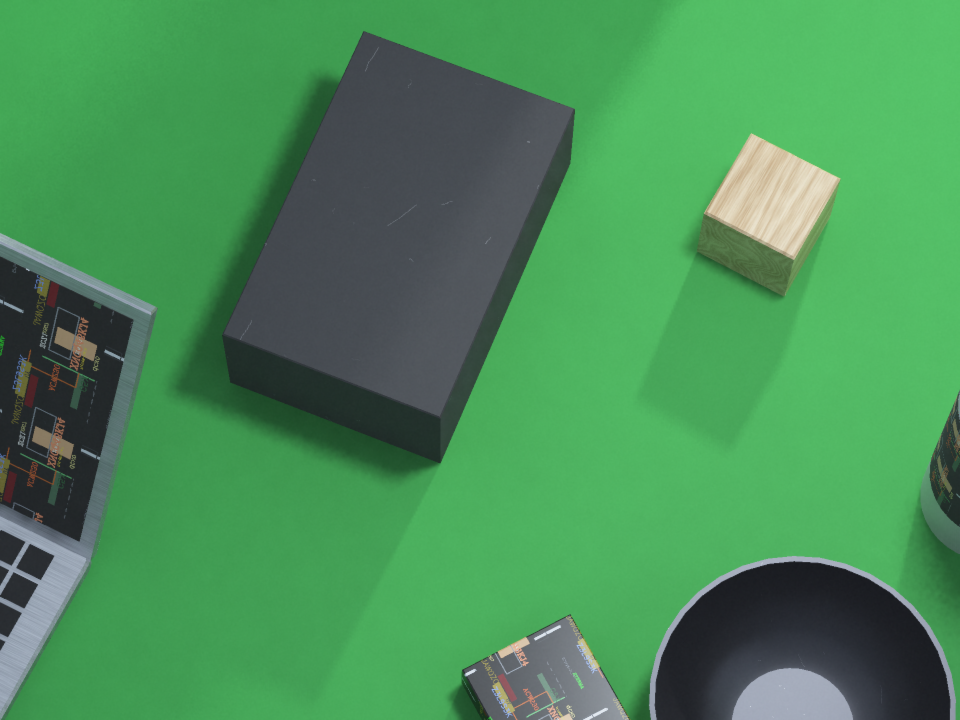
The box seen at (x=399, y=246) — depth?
1.87 m
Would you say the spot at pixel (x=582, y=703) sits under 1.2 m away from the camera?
no
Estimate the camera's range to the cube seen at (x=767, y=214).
1.90 m
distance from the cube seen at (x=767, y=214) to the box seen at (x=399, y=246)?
0.22 m
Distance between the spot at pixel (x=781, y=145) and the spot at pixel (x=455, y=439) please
0.27 m
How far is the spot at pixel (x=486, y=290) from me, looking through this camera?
1.86 m
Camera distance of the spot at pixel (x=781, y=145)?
1.98 m
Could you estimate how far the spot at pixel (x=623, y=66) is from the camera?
2.00 m
